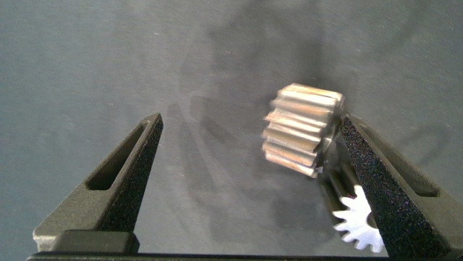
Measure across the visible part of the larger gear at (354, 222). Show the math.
True size: about 1.9 cm
Opposite edges: (336, 229), (368, 217)
Size in pixels = sqrt((368 - 336)^2 + (229 - 217)^2) = 34 px
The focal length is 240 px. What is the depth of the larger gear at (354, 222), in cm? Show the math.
Distance = focal length * true size / size in pixels = 240 * 1.9 / 34 = 13.4 cm
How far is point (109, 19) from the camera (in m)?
0.137
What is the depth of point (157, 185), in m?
0.175
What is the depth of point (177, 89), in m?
0.147
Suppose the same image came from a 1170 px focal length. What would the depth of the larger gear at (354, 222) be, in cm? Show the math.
Distance = focal length * true size / size in pixels = 1170 * 1.9 / 34 = 65.4 cm
